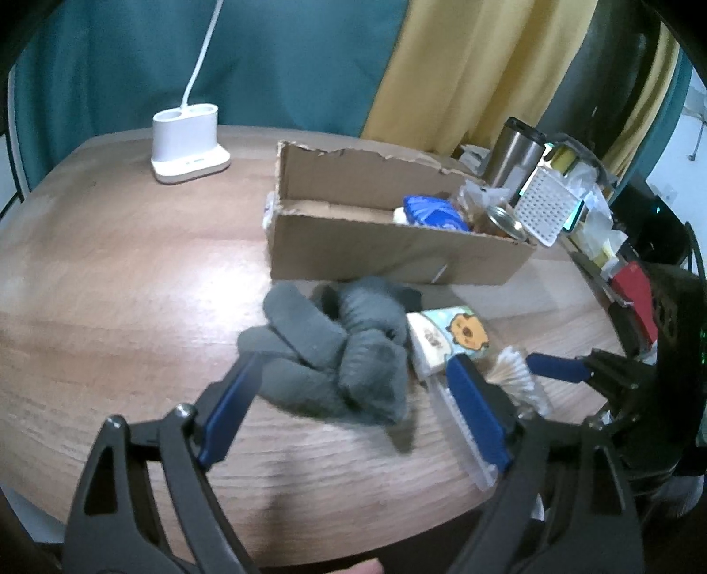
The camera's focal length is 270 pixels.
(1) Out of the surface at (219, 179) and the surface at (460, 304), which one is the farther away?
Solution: The surface at (219, 179).
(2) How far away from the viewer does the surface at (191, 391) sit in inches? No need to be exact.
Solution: 5 inches.
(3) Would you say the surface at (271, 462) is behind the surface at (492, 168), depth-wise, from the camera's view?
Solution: No.
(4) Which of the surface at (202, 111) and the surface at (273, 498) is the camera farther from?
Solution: The surface at (202, 111).
